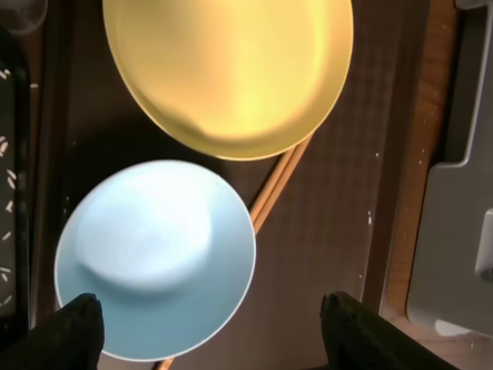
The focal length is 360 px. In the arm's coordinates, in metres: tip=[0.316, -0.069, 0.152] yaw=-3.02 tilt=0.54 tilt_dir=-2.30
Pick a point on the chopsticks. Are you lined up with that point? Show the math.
Chopsticks: at (279, 188)
Where the gripper would land: (109, 210)
Error right in the image ≈ 0.132 m
Error up in the image ≈ 0.010 m
Image right, in the arm's axes = (cos(yaw), sin(yaw)) = (cos(-3.02), sin(-3.02)) = (-0.993, -0.121)
Image up, in the arm's axes = (-sin(yaw), cos(yaw)) = (0.121, -0.993)
Move = error right × image right + error up × image up = 0.132 × (-0.993, -0.121) + 0.010 × (0.121, -0.993) = (-0.130, -0.026) m
Goal = tip + move = (0.316, -0.069) + (-0.130, -0.026) = (0.186, -0.095) m
Distance to move = √((-0.130)² + (-0.026)²) = 0.133 m
Lined up (within 0.02 m)? 0.133 ≥ 0.02, so no
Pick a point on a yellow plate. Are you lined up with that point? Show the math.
Yellow plate: at (229, 59)
Where the gripper would land: (109, 210)
Error right in the image ≈ 0.085 m
Error up in the image ≈ 0.104 m
Image right, in the arm's axes = (cos(yaw), sin(yaw)) = (cos(-3.02), sin(-3.02)) = (-0.993, -0.121)
Image up, in the arm's axes = (-sin(yaw), cos(yaw)) = (0.121, -0.993)
Move = error right × image right + error up × image up = 0.085 × (-0.993, -0.121) + 0.104 × (0.121, -0.993) = (-0.072, -0.114) m
Goal = tip + move = (0.316, -0.069) + (-0.072, -0.114) = (0.244, -0.183) m
Distance to move = √((-0.072)² + (-0.114)²) = 0.135 m
Lined up (within 0.02 m)? 0.135 ≥ 0.02, so no
